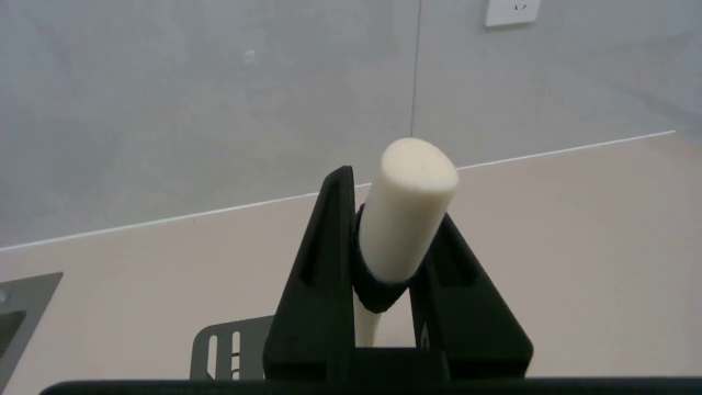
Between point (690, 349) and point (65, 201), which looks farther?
point (65, 201)

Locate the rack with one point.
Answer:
[229, 346]

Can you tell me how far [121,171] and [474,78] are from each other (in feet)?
1.954

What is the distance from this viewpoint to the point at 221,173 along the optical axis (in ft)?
1.995

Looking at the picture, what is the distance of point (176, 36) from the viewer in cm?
46.1

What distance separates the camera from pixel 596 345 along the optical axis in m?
0.429

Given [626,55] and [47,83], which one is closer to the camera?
[47,83]

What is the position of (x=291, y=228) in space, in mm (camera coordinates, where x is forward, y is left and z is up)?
(609, 94, -42)

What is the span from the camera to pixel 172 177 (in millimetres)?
593

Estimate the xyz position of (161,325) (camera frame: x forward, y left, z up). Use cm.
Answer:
(48.3, 25.0, -16.4)

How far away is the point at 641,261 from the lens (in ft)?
1.705

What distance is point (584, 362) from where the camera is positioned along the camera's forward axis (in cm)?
41.4

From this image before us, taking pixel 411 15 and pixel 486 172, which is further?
pixel 486 172

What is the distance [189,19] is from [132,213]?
0.350 metres

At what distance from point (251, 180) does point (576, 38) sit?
60.1 centimetres

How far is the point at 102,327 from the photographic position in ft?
1.594

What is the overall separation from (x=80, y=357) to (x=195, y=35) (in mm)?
439

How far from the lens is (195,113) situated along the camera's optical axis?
0.531m
